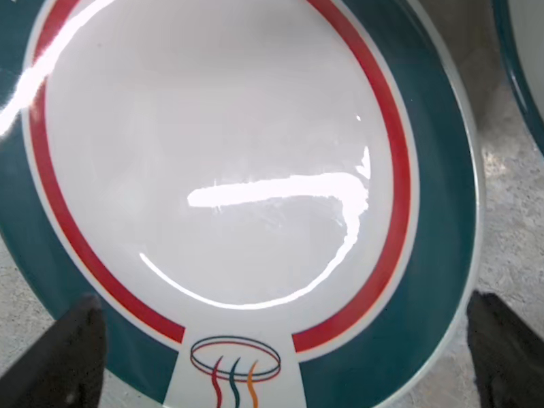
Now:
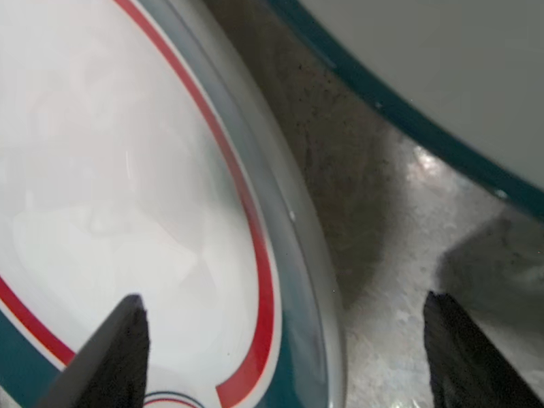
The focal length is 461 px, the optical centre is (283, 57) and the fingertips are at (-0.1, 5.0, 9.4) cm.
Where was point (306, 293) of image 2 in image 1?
[441, 269]
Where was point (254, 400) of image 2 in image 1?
[336, 344]
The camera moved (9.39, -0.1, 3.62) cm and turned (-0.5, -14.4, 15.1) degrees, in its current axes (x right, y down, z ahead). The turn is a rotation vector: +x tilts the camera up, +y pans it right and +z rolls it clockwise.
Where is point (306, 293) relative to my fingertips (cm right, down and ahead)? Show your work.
Same point in image 1: (441, 269)
Lens distortion: small
Without the rotation = (441, 269) rotated by (0.5, 14.4, -15.1) degrees = (644, 223)
Parallax in x = 644 - 306 = 338 px
Pixels from centre = 644 - 283 = 361 px
Depth = (focal length * move right - pixels from centre * move ahead) / parallax = (461 * 9.39 - 361 * 3.62) / 338 = (4328.79 - 1306.82) / 338 = 3021.97 / 338 = 8.9 cm
Right of the camera ~ 0.4 cm
Down from the camera ~ 4.3 cm
Offset = (right, down, depth) - fingertips = (0.4, 4.3, 8.9) - (-0.1, 5.0, 9.4) = (0.5, -0.7, -0.5) cm
Would the fingertips close on that exact spot? yes
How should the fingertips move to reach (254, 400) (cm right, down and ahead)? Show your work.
Same point in image 1: (336, 344)
Lens distortion: small
Without the rotation = (336, 344) rotated by (0.5, 14.4, -15.1) degrees = (539, 321)
Parallax in x = 539 - 254 = 285 px
Pixels from centre = 539 - 283 = 256 px
Depth = (focal length * move right - pixels from centre * move ahead) / parallax = (461 * 9.39 - 256 * 3.62) / 285 = (4328.79 - 926.72) / 285 = 3402.07 / 285 = 11.9 cm
Right of the camera ~ -0.8 cm
Down from the camera ~ 8.3 cm
Offset = (right, down, depth) - fingertips = (-0.8, 8.3, 11.9) - (-0.1, 5.0, 9.4) = (-0.7, 3.3, 2.5) cm
Would the fingertips close on that exact spot? no
